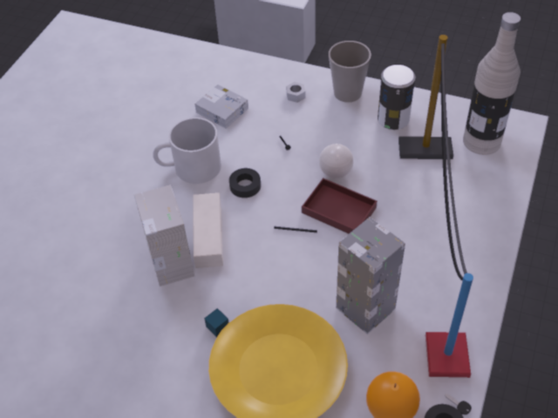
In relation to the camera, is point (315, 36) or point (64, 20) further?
point (315, 36)

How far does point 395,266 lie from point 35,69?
999mm

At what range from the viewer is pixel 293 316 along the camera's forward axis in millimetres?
1304

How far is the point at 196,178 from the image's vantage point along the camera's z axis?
4.950 ft

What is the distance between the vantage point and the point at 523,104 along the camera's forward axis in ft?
9.261

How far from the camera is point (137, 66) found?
1751 mm

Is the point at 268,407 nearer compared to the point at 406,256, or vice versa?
the point at 268,407

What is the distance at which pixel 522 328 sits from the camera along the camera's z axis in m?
2.237

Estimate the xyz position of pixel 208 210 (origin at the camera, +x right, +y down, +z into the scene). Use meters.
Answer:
(-0.129, 0.002, 1.430)

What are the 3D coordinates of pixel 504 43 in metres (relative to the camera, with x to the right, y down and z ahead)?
(0.393, -0.288, 1.363)

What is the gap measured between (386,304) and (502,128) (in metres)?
0.459

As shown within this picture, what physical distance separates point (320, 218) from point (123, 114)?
506mm

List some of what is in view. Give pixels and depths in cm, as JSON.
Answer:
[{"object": "ball", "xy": [336, 161], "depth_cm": 146.8}, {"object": "cup", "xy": [349, 77], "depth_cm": 158.9}]

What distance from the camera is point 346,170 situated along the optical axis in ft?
4.856

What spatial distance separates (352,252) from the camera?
1.173 metres

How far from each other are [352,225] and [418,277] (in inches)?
6.19

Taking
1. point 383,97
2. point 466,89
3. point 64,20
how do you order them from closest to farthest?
1. point 383,97
2. point 64,20
3. point 466,89

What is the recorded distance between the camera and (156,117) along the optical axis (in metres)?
1.645
